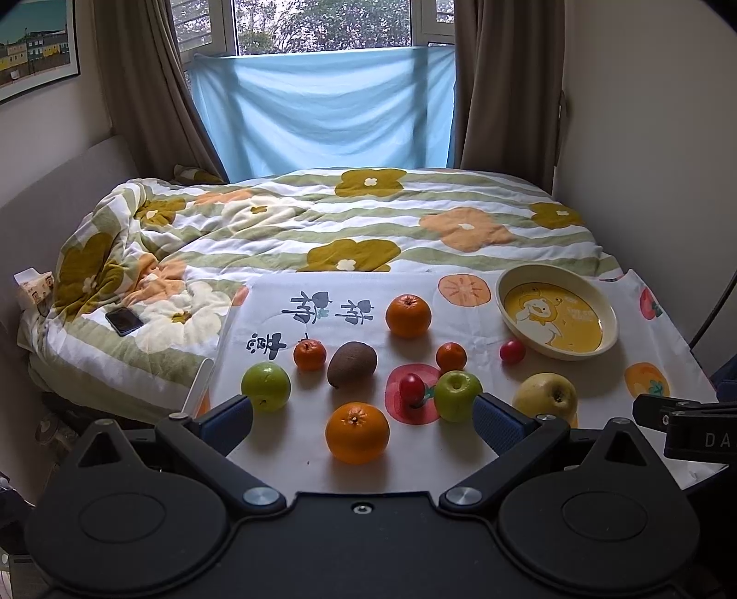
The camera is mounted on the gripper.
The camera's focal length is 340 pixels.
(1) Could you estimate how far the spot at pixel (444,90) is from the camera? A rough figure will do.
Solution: It's 138 cm away.
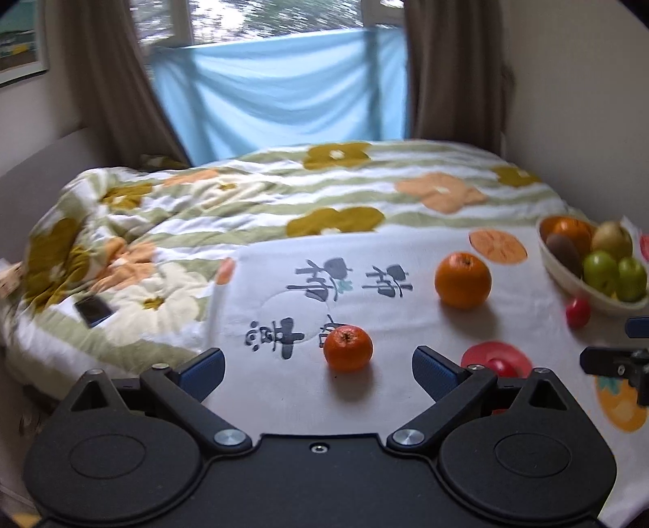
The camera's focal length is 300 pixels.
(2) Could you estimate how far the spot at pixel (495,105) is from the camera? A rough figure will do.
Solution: It's 115 cm away.
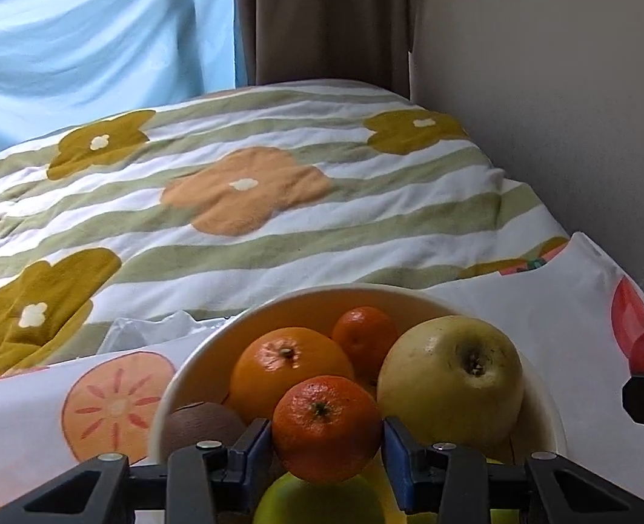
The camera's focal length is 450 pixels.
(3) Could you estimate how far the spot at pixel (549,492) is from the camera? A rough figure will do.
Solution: It's 7 cm away.
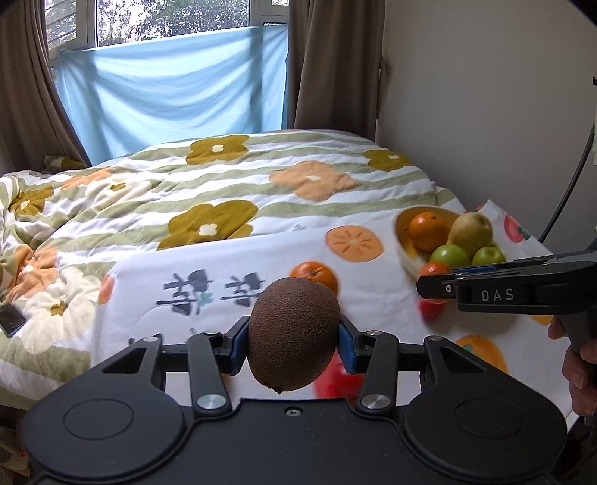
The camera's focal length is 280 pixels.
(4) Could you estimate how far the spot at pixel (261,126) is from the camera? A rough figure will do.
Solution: It's 151 cm away.
